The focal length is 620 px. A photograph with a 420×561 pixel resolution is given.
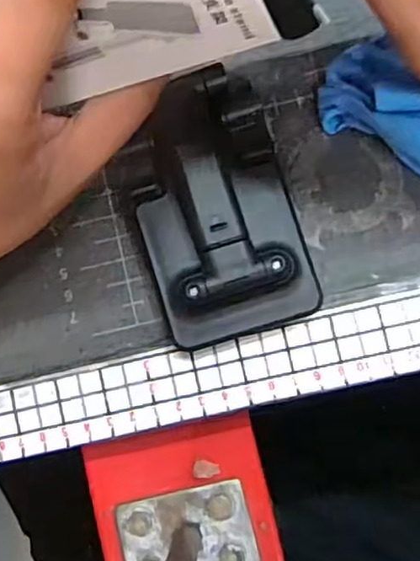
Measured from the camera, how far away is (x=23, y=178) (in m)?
0.192

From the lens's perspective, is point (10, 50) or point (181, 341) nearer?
point (10, 50)

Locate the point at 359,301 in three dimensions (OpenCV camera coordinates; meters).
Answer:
(0.062, 0.009, 0.266)

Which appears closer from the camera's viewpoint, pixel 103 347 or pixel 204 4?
pixel 204 4

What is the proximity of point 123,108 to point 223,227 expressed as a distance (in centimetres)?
5.9

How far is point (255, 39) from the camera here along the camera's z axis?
19.3 cm

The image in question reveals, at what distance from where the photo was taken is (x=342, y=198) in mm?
271

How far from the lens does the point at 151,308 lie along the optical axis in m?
0.266

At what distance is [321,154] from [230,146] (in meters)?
0.043

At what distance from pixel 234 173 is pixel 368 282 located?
0.073 m

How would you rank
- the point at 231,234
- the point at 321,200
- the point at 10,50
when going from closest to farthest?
the point at 10,50 < the point at 231,234 < the point at 321,200

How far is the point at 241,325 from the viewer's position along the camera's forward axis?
0.255 m

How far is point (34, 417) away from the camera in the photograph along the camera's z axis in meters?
0.262

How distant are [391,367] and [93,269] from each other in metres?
0.133

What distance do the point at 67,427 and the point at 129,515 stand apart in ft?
0.172

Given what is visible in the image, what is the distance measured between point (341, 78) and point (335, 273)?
0.080 metres

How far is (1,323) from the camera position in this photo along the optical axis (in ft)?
0.878

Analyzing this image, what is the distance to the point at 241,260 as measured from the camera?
0.806 ft

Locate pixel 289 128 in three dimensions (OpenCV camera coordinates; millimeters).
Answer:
(33, -65, 275)

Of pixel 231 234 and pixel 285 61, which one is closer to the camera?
pixel 231 234

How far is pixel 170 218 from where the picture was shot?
26.1 cm

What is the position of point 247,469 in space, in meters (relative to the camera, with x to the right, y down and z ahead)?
(0.017, 0.086, 0.281)

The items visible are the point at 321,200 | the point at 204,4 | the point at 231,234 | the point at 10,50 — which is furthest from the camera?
the point at 321,200
